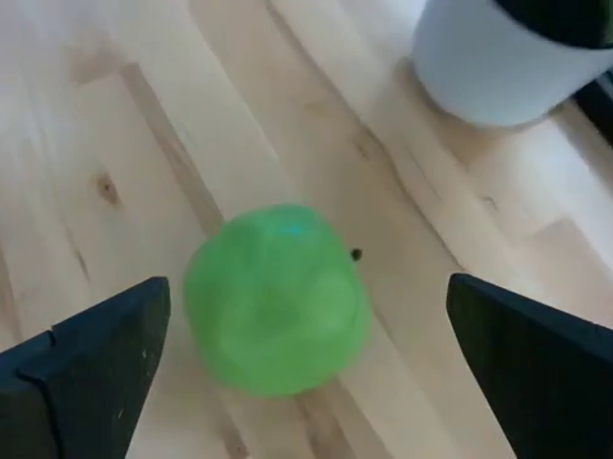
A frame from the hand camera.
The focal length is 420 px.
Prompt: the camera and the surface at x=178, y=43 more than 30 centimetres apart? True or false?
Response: false

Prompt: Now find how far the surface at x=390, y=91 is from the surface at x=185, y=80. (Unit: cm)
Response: 12.3

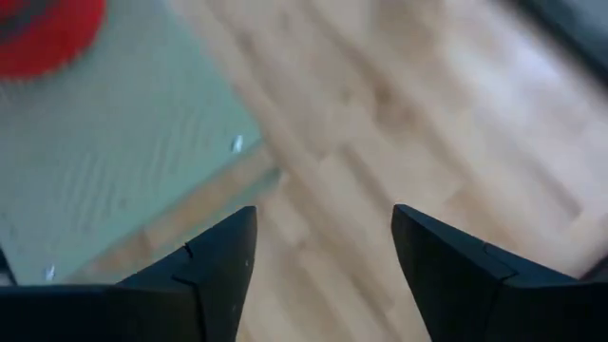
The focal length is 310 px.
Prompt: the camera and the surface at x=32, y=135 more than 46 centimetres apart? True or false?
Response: false

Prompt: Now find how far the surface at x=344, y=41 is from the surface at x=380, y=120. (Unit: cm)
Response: 12.7

